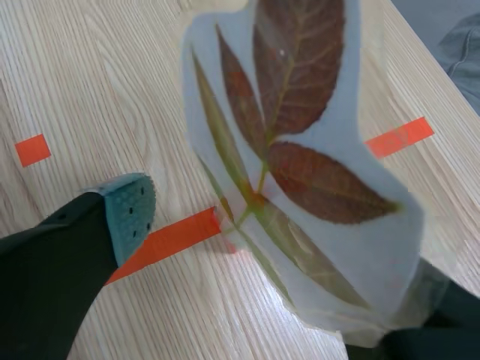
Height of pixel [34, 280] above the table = 13.4 centimetres.
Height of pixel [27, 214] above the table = 0.0 centimetres.
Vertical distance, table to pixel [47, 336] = 12.4 centimetres.
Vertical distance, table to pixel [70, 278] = 12.1 centimetres.
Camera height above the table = 22.2 centimetres.
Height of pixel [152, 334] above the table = 0.0 centimetres.
